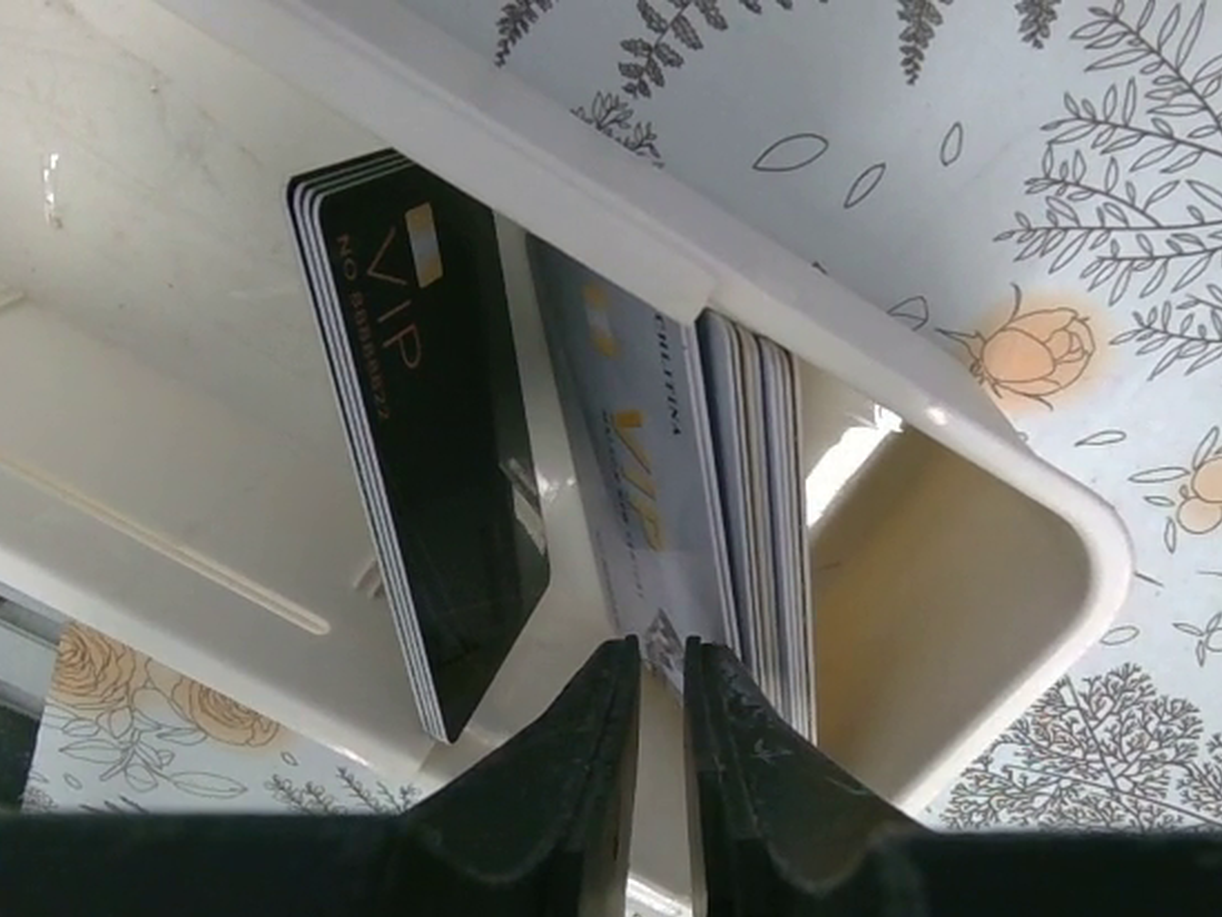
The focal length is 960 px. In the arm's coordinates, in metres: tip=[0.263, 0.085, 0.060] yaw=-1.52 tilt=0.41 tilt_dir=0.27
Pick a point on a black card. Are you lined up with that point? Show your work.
Black card: pixel (395, 234)
Going straight down, the gripper lands at: (674, 616)
Error right in the picture ~ -0.037 m
Error up in the picture ~ 0.063 m
Picture right, in the arm's axes = (cos(yaw), sin(yaw)) = (cos(-1.52), sin(-1.52)) = (0.051, -0.999)
Picture up, in the arm's axes = (-sin(yaw), cos(yaw)) = (0.999, 0.051)
Move = error right * picture right + error up * picture up = -0.037 * (0.051, -0.999) + 0.063 * (0.999, 0.051) = (0.061, 0.040) m
Target = tip + move = (0.263, 0.085) + (0.061, 0.040) = (0.324, 0.125) m
Distance to move = sqrt(0.061**2 + 0.040**2) = 0.073 m
Lined up (within 0.02 m)? 0.073 >= 0.02, so no
